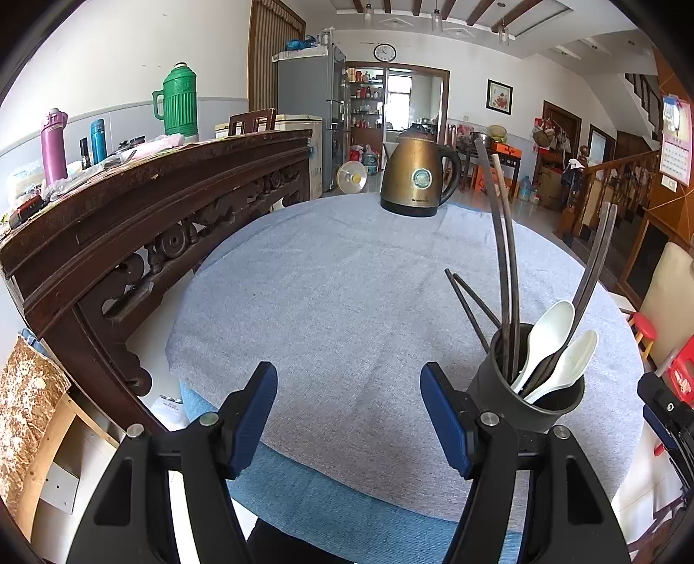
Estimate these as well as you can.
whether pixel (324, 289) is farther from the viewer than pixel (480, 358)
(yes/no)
yes
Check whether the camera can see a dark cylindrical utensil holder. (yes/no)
yes
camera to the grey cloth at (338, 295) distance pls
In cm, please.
Approximately 35.9 centimeters.
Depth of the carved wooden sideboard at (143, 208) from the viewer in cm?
28.6 centimeters.
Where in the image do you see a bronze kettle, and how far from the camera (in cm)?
(417, 174), 57.1 centimeters
